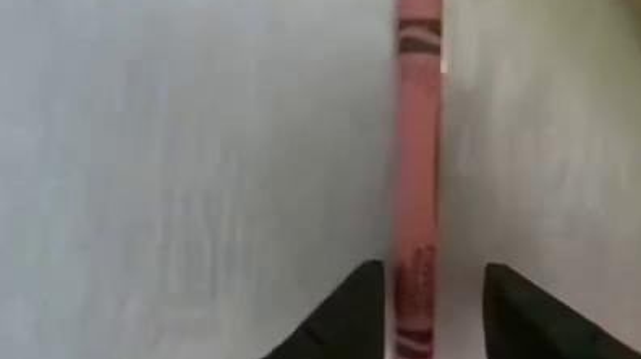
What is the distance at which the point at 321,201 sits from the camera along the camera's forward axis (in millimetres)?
120

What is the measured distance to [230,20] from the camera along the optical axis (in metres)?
0.121

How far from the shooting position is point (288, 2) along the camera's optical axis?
12.1 cm

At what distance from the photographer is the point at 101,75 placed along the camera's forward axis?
4.79 inches

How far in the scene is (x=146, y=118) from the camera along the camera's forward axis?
0.122m

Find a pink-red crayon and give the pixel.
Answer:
[418,147]

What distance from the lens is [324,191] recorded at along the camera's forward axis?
12.0 centimetres

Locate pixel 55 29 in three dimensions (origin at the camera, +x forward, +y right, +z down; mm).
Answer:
(122, -57, -33)

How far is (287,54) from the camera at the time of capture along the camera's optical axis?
4.74 inches

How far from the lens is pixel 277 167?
12.0cm
